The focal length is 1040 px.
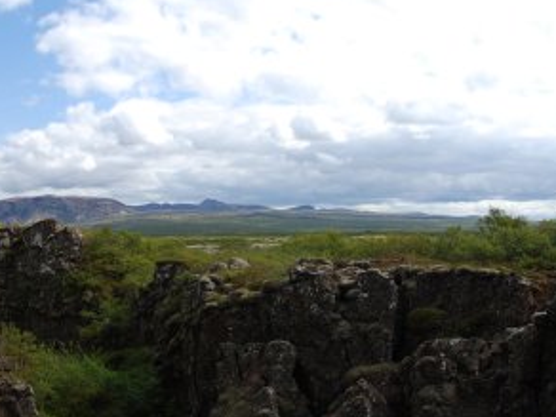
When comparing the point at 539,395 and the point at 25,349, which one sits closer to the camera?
the point at 539,395

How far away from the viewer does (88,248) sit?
181 feet

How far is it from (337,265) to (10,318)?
22.8 m

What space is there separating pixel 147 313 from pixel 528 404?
24.9 meters

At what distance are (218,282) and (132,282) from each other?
1064cm

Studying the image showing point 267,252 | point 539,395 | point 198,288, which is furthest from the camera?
point 267,252

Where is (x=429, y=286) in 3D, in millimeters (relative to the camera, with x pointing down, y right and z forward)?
(2602, 5038, 34795)

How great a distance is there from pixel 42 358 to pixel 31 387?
5.52 meters

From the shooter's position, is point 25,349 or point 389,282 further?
point 25,349

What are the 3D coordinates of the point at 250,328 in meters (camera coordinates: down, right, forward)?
(4.23, -0.98, 36.71)

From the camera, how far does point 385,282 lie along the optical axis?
1354 inches

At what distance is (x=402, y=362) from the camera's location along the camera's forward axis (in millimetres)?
30004

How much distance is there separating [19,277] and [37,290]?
1653 millimetres

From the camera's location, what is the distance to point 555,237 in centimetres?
4524

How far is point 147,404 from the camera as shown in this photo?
4133 cm

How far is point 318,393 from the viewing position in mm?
32978

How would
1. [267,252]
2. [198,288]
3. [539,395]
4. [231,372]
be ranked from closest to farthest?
[539,395], [231,372], [198,288], [267,252]

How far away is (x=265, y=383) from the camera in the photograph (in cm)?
3176

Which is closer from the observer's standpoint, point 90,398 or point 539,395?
point 539,395

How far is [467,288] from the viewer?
3412cm

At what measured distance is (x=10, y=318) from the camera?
5478 centimetres

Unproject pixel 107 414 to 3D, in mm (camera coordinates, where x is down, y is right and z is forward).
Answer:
(7994, -6637, 40468)

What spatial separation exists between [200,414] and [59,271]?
1967cm
